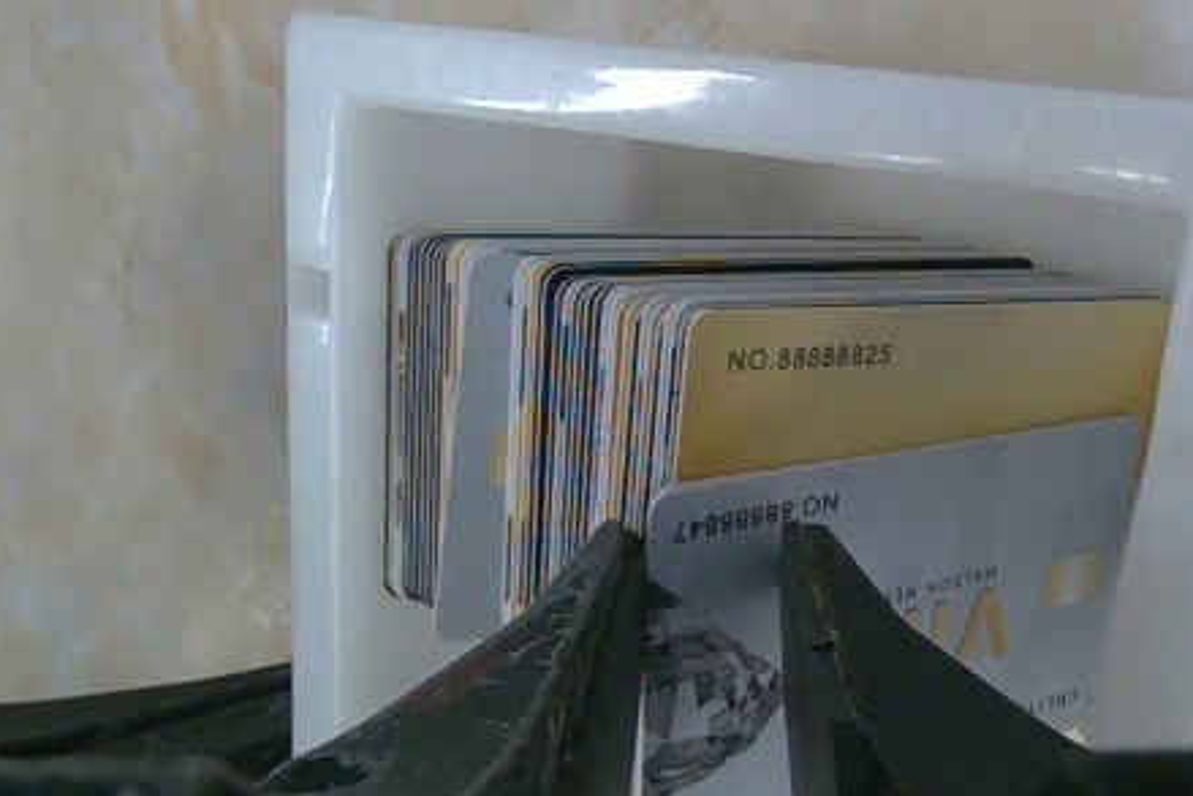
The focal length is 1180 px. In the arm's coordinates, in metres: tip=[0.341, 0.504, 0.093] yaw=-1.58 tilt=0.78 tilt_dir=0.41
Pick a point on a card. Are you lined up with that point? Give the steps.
Card: at (982, 525)
Spot straight below the gripper: (716, 539)
Error right in the picture ~ 0.029 m
Error up in the picture ~ -0.002 m
Picture right, in the arm's axes = (cos(yaw), sin(yaw)) = (cos(-1.58), sin(-1.58)) = (-0.009, -1.000)
Picture up, in the arm's axes = (-sin(yaw), cos(yaw)) = (1.000, -0.009)
Move = error right * picture right + error up * picture up = 0.029 * (-0.009, -1.000) + (-0.002) * (1.000, -0.009) = (-0.002, -0.029) m
Goal = tip + move = (0.341, 0.504) + (-0.002, -0.029) = (0.339, 0.475) m
Distance to move = sqrt((-0.002)**2 + (-0.029)**2) = 0.029 m
Lined up (within 0.02 m)? 0.029 >= 0.02, so no
